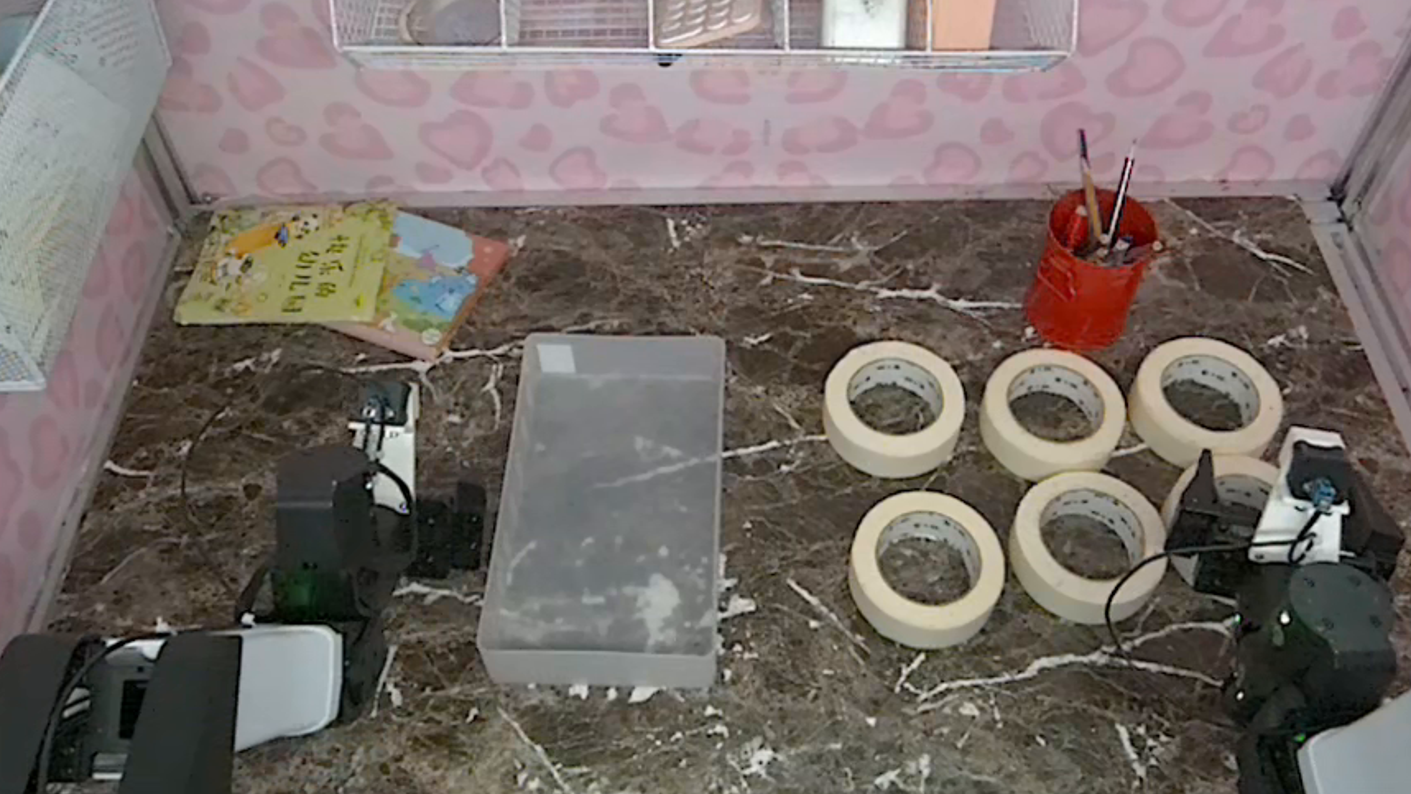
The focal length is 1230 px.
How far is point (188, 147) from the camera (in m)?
1.222
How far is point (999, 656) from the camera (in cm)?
92.8
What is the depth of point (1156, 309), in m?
1.144
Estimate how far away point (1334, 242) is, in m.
1.224
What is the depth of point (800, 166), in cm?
125.0
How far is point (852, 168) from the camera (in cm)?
124.9
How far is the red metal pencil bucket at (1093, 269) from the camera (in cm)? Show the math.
Endpoints: (1072, 350), (1114, 188)
Actual span: about 15.3 cm
Apparent span = sqrt((1114 - 1072)^2 + (350 - 188)^2) = 167 px
Distance from the camera = focal length * actual span / apparent span = 1230 * 15.3 / 167 = 112.7 cm
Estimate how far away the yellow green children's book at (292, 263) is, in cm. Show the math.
Endpoints: (191, 263), (393, 263)
Actual span: about 19.9 cm
Apparent span = 393 - 191 = 202 px
Distance from the camera = focal length * actual span / apparent span = 1230 * 19.9 / 202 = 121.2 cm
